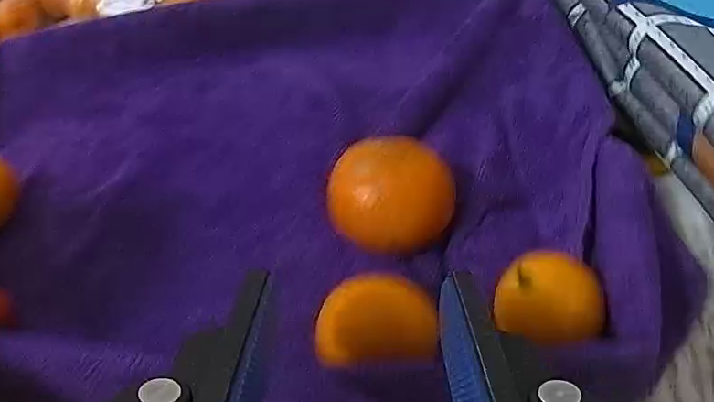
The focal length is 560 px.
> Suppose a robot must pull the purple towel @ (173, 146), not push it, so it ends up further off-centre in the image. Which side of the purple towel @ (173, 146) should the gripper hold, left or right?
left
> The purple towel @ (173, 146) gets reached by a sideways scan starting at the image centre if the scan goes which way, right or left?
left
